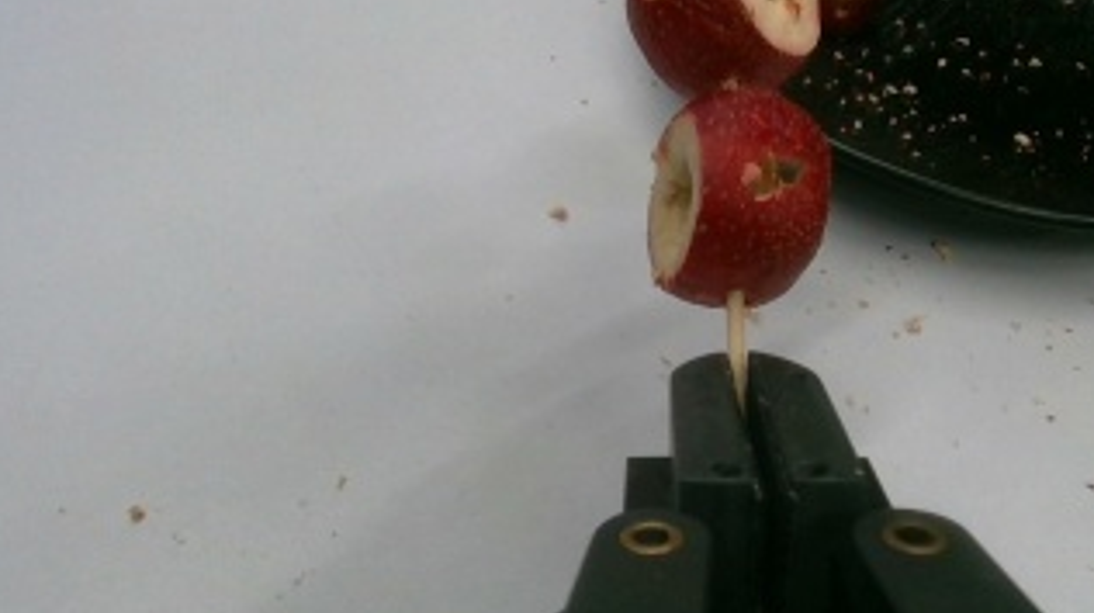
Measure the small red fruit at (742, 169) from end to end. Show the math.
Physical size ≈ 2.4 cm
Edges: (728, 297), (752, 91)
Size in pixels = √((752 - 728)² + (297 - 91)²) = 207 px
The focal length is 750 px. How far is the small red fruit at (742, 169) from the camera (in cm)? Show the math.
Depth = focal length · physical size / size in pixels = 750 · 2.4 / 207 = 8.7 cm
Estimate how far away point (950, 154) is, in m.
0.195
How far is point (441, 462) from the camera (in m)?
0.144
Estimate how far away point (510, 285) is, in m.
0.172
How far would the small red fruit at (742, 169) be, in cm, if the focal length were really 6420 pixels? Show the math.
Depth = focal length · physical size / size in pixels = 6420 · 2.4 / 207 = 74.4 cm
